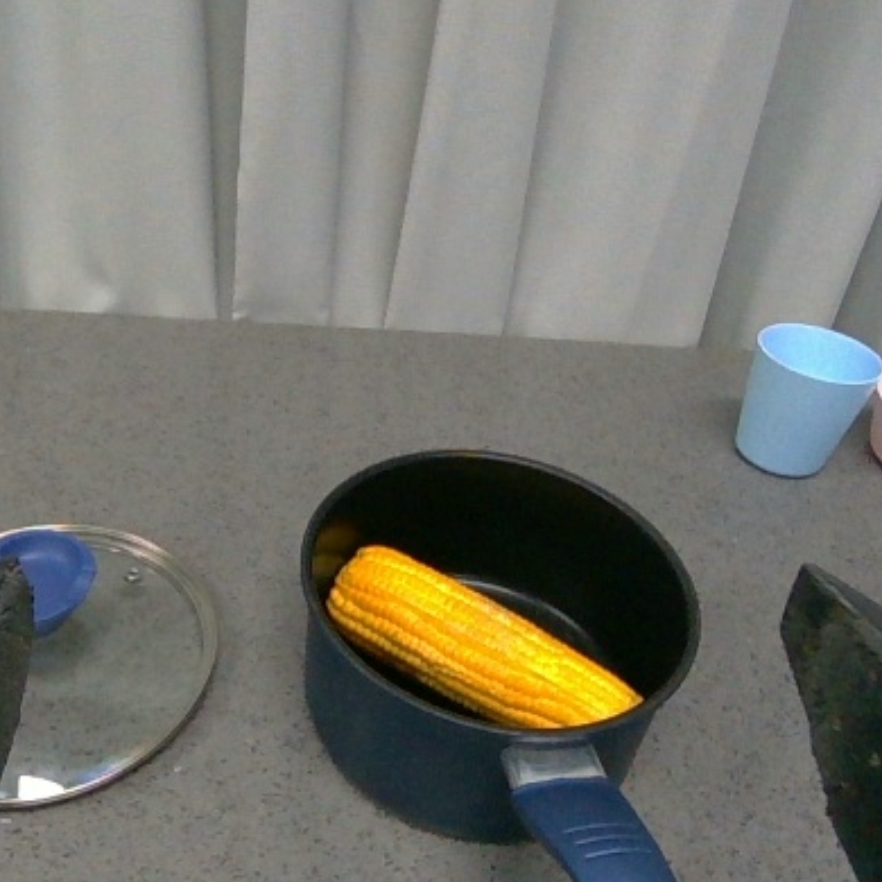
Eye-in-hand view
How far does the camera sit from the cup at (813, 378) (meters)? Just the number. 0.556
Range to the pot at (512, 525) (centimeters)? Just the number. 46.3
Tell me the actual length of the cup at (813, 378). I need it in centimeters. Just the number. 10.5
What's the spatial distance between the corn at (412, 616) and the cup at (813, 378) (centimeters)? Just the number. 33.3
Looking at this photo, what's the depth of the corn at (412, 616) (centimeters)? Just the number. 39.1
